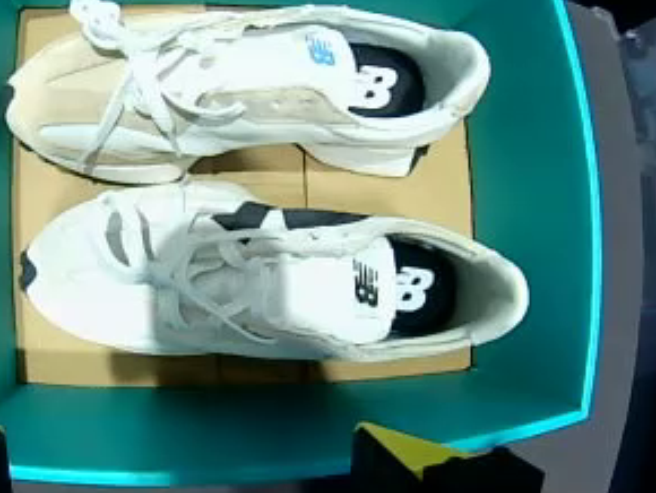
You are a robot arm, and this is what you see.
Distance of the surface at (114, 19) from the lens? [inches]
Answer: 8.7 in
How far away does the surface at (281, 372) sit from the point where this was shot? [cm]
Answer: 33.4 cm
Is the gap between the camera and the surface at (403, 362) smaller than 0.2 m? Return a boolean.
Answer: false
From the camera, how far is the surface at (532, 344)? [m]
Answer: 0.316 m
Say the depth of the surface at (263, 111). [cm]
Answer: 23.0 cm
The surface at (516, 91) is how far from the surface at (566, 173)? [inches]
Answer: 2.9 in
